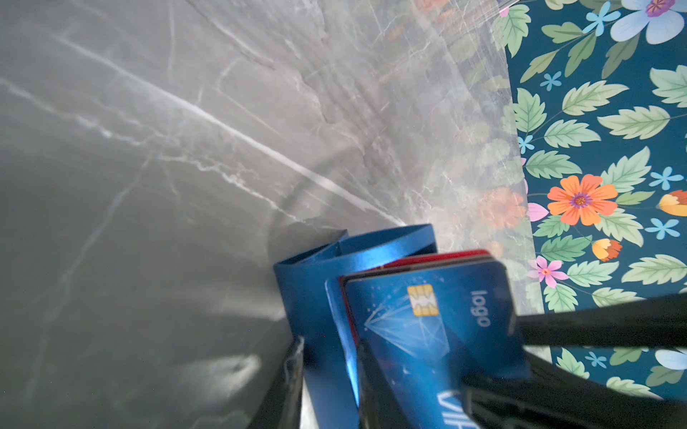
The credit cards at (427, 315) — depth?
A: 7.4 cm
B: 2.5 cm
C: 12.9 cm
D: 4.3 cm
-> A
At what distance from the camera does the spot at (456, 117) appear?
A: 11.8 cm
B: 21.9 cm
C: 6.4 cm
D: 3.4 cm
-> B
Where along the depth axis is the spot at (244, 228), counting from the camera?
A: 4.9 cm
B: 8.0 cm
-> B
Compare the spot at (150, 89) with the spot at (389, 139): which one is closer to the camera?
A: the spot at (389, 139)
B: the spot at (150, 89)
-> B
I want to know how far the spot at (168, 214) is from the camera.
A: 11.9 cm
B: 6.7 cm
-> B
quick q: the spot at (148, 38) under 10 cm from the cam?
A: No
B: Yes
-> B
